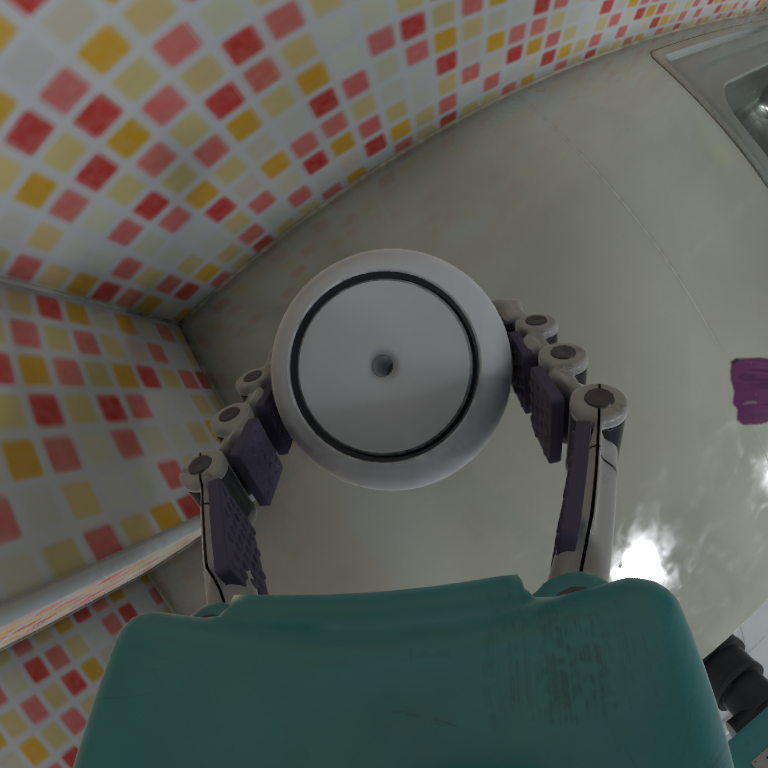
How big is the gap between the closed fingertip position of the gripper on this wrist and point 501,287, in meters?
0.18

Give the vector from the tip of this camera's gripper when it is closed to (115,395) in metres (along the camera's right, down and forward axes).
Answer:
(-0.172, 0.016, 0.054)

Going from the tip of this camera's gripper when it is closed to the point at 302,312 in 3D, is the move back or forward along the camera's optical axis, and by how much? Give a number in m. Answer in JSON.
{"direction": "back", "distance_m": 0.038}

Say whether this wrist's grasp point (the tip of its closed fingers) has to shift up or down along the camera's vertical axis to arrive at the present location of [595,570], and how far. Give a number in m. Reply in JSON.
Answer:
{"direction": "down", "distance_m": 0.042}

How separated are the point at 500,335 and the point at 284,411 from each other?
0.220 feet

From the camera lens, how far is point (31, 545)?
101 millimetres

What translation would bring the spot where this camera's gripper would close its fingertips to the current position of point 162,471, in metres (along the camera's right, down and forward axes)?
(-0.139, 0.062, 0.057)

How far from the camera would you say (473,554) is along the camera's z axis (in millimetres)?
287

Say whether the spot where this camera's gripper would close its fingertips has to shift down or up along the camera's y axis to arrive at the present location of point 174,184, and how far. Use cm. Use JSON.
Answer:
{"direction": "up", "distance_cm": 11.2}

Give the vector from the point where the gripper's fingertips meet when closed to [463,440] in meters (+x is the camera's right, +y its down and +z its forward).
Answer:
(0.017, 0.025, -0.044)

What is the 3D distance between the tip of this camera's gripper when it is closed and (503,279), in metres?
0.18

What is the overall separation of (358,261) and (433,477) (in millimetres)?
67

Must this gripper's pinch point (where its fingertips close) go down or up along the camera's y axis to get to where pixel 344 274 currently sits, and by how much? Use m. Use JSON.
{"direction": "up", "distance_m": 0.023}

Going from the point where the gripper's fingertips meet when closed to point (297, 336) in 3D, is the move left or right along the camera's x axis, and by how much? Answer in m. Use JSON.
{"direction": "left", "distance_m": 0.030}

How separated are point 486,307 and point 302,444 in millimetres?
67

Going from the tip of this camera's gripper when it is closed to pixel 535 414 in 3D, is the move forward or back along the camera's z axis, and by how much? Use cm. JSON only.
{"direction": "back", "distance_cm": 4.4}

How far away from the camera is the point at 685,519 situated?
0.843 feet

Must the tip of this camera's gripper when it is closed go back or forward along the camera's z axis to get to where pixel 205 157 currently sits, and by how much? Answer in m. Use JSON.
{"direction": "forward", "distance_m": 0.040}

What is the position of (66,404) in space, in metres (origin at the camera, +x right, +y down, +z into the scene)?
(-0.170, 0.011, 0.160)

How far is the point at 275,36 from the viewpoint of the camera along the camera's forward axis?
13.8 cm
